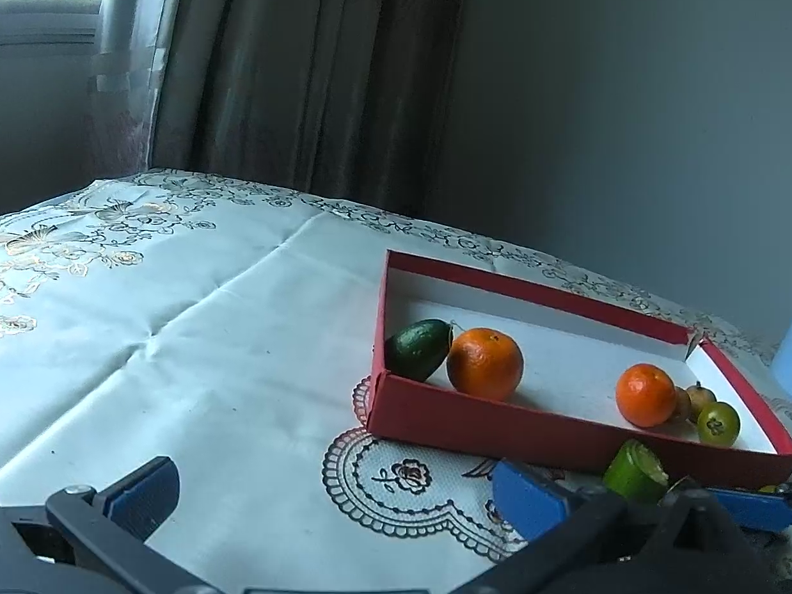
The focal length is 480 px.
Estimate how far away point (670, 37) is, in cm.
74.1
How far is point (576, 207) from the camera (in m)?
1.051
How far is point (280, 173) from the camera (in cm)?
84.6
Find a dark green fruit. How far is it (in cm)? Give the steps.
Location: (420, 348)
Edges: (388, 338), (446, 356)
Size in pixels = √((446 - 388)² + (356 - 338)²) = 61 px
Real size ≈ 3.2 cm
Depth = focal length × real size / size in pixels = 480 × 3.2 / 61 = 25.2 cm
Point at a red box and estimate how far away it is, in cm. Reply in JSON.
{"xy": [484, 416], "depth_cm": 20.8}
